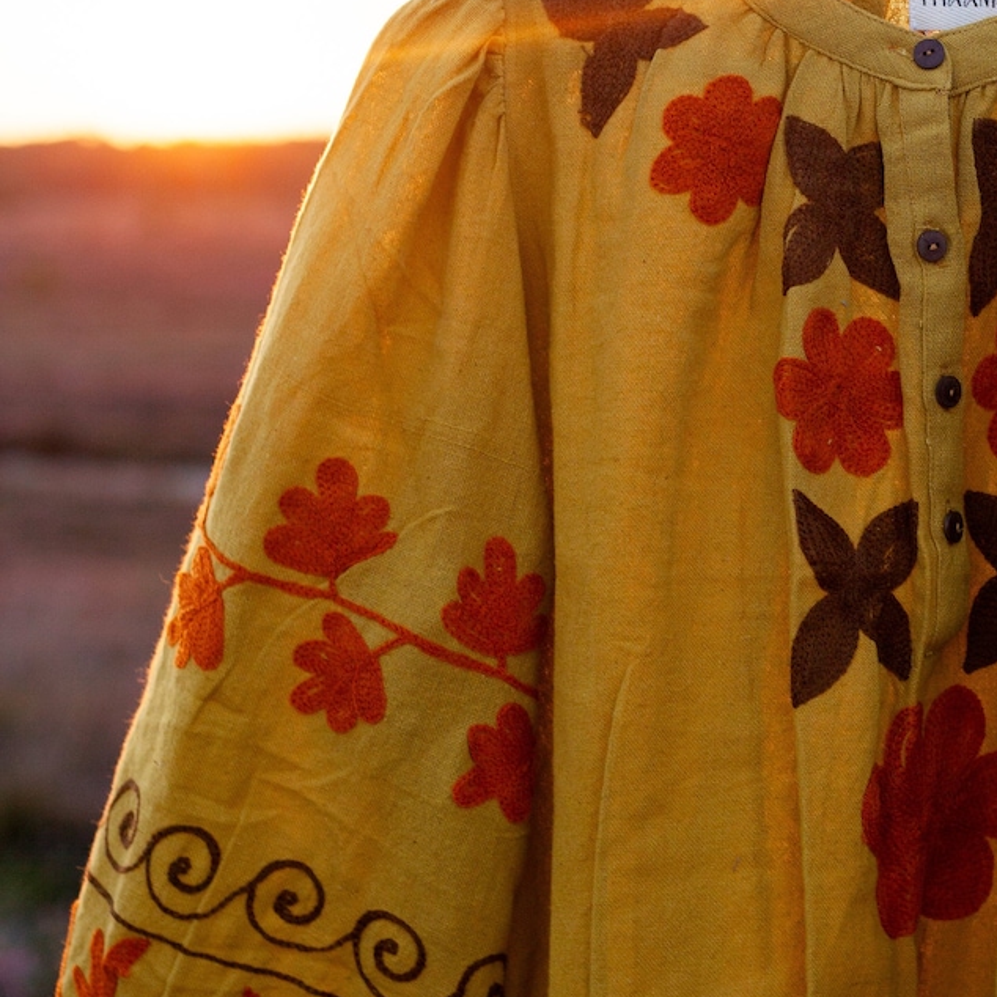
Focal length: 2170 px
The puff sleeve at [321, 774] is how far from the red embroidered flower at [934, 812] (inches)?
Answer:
Roughly 9.9 inches in a straight line.
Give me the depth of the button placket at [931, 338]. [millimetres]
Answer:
839 millimetres.
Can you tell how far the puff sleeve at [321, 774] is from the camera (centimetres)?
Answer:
It's roughly 85.4 centimetres from the lens.
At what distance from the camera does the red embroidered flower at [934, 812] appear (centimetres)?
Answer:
About 89.8 centimetres from the camera.
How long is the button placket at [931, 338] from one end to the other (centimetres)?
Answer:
I'd guess 22.9 centimetres.
